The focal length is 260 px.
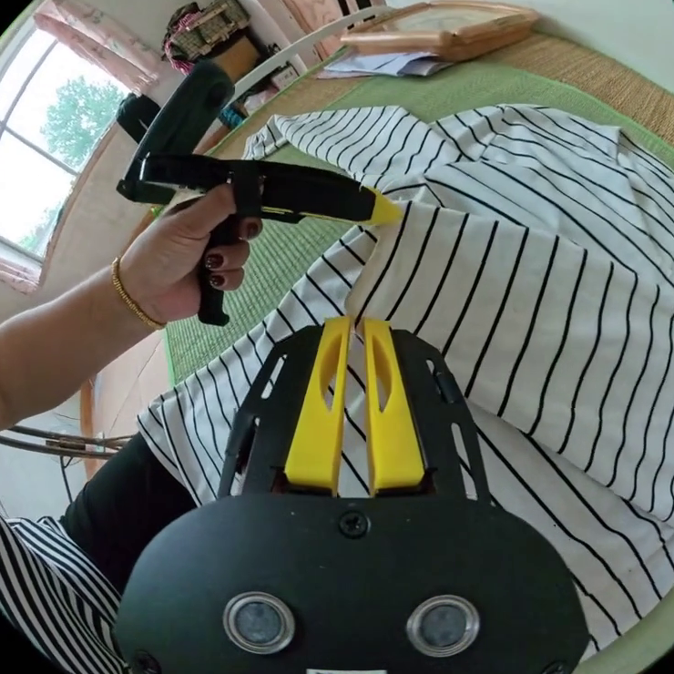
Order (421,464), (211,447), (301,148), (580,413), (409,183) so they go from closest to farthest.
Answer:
1. (421,464)
2. (580,413)
3. (409,183)
4. (211,447)
5. (301,148)

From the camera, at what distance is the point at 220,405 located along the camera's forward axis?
0.299 m

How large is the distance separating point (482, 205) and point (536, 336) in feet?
0.446

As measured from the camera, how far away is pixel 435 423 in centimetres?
7.2

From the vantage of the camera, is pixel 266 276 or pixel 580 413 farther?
pixel 266 276

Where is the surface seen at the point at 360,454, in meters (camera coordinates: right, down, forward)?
(0.019, 0.104, 0.212)

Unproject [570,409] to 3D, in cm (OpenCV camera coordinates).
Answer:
(17.3, 5.6, 13.7)

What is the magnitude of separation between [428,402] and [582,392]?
16.3 centimetres

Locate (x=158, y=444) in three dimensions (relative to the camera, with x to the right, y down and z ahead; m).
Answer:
(-0.256, 0.154, 0.300)

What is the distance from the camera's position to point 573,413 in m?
0.135

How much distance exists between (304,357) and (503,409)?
162mm

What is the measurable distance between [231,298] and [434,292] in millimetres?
276

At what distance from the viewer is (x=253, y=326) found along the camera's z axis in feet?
1.028

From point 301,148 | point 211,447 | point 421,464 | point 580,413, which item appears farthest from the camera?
point 301,148

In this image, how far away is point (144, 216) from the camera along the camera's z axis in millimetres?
2433

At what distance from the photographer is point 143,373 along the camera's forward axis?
1731mm

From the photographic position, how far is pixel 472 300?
0.188m

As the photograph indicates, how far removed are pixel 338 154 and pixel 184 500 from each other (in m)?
0.529

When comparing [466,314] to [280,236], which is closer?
[466,314]

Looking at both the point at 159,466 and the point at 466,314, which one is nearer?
the point at 466,314

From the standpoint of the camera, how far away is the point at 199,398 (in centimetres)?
31.9

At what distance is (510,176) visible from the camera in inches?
7.65

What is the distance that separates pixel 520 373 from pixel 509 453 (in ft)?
0.207
